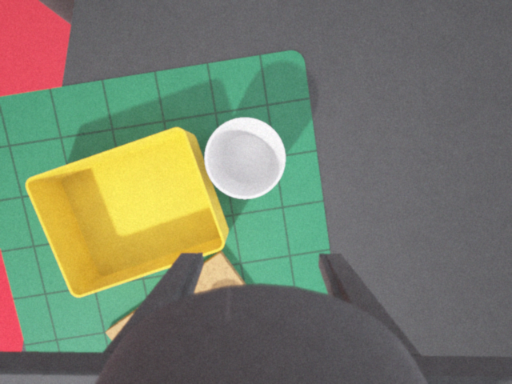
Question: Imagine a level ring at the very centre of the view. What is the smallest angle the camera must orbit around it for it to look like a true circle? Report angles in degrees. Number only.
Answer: 6

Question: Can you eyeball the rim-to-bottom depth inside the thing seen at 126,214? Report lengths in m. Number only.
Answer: 0.046

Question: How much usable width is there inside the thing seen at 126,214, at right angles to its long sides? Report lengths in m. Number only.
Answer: 0.114

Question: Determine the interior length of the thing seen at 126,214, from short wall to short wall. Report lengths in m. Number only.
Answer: 0.148

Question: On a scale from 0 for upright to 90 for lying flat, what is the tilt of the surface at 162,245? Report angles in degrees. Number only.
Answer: 90

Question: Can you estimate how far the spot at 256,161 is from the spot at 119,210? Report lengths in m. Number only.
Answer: 0.155

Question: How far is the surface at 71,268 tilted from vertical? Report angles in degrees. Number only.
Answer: 0

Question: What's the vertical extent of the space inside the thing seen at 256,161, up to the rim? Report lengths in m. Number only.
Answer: 0.051

